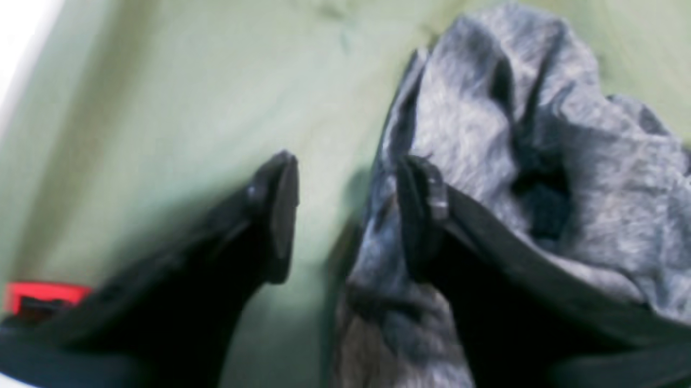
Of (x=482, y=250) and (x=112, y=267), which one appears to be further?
(x=112, y=267)

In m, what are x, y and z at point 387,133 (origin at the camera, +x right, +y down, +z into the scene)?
(0.018, -0.032, 0.146)

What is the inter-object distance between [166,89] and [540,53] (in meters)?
0.18

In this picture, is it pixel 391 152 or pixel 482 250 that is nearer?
pixel 482 250

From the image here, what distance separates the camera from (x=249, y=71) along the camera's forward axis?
15.0cm

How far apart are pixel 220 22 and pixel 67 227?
0.12 metres

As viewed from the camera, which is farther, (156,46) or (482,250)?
(156,46)

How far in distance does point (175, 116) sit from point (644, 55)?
28.7 cm

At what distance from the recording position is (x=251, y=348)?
128mm

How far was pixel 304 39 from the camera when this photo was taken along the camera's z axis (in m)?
0.16

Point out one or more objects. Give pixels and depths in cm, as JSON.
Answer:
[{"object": "T-shirt", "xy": [540, 135], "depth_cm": 12.9}]

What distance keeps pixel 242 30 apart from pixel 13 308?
160 mm

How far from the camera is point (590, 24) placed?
7.20 inches

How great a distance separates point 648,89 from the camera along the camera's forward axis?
18.4 cm

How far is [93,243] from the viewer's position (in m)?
0.13

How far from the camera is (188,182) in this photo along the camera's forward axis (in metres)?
0.14

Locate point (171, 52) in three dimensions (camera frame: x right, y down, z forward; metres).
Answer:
(-0.092, -0.074, 0.148)

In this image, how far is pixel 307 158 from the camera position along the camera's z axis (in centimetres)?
14.6
